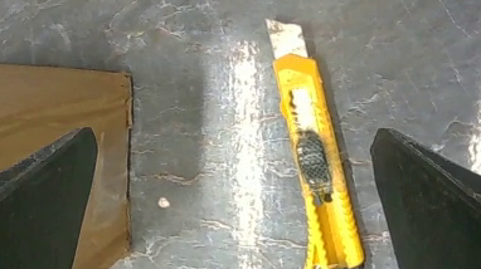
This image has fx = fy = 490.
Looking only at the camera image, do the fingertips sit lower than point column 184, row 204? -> no
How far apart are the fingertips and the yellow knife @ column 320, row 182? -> 11.4 cm
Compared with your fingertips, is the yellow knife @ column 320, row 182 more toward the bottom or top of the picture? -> bottom
